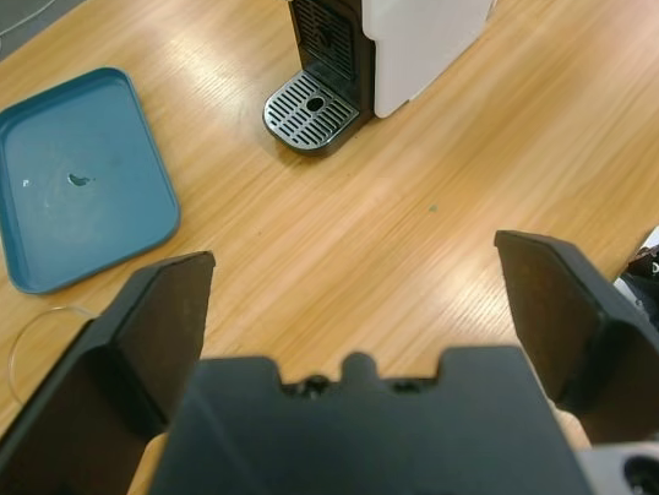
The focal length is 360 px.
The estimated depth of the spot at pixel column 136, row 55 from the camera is 46.3 centimeters.
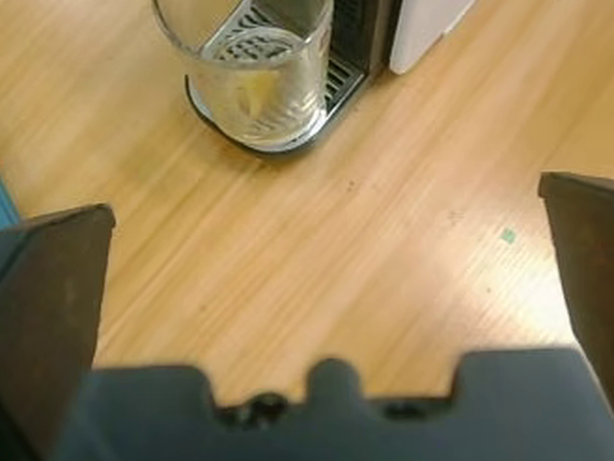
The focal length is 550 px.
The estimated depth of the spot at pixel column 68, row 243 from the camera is 10.3 centimeters.
